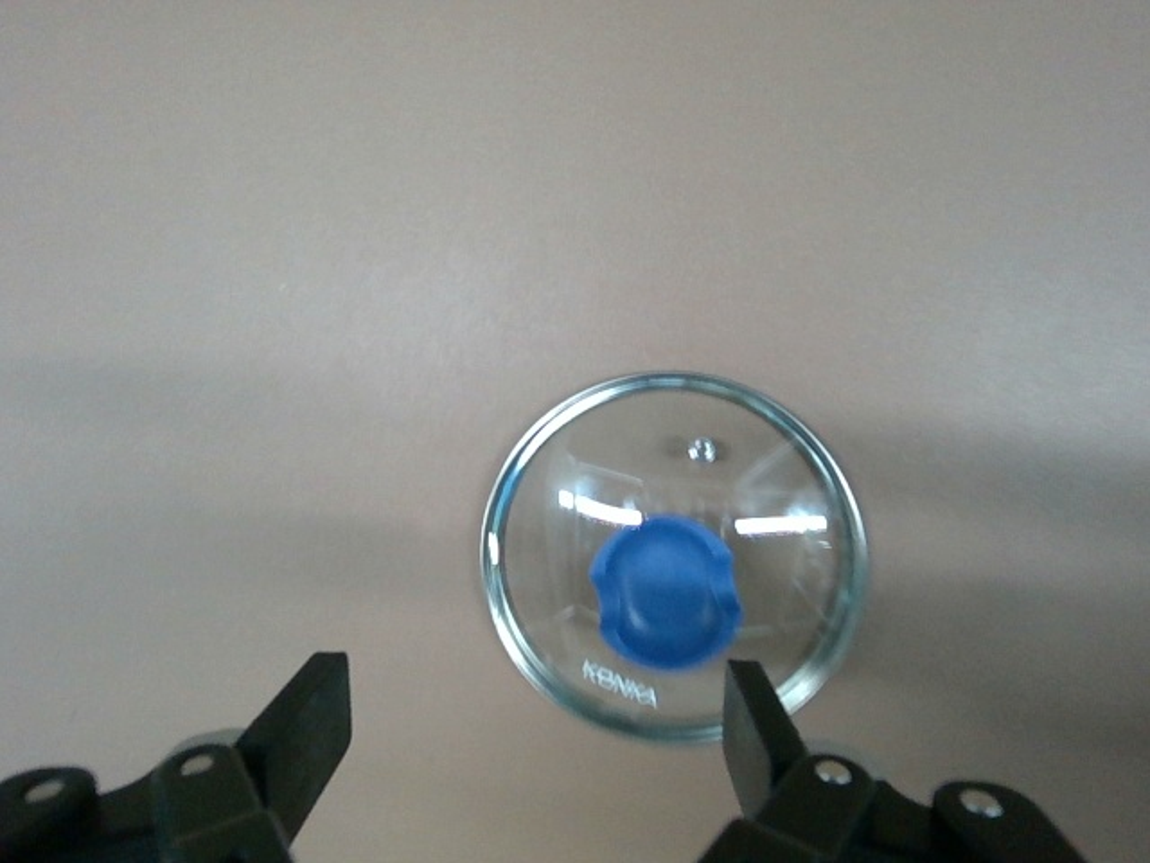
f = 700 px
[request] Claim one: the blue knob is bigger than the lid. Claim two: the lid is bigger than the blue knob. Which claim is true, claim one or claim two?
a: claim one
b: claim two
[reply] b
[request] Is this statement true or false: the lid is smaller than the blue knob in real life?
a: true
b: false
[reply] b
